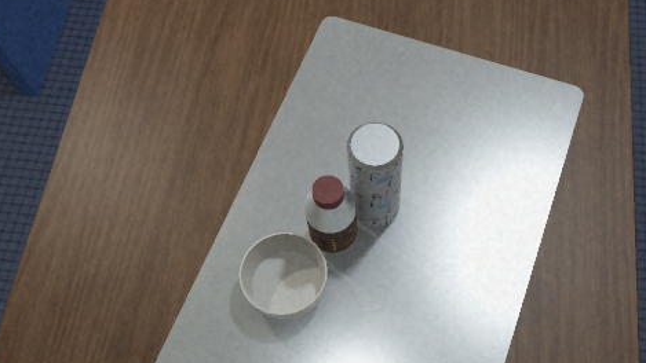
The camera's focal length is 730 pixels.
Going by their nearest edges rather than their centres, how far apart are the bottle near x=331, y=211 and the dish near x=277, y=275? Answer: approximately 0.4cm
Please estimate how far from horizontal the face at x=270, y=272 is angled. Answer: approximately 0°
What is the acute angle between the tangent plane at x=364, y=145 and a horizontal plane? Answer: approximately 0°
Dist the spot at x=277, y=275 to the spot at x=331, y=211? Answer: approximately 11.4cm
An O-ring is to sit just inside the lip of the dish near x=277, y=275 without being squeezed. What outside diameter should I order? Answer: approximately 8.4cm
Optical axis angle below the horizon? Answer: approximately 62°
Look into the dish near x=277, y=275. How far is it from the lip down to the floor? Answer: approximately 3.3cm
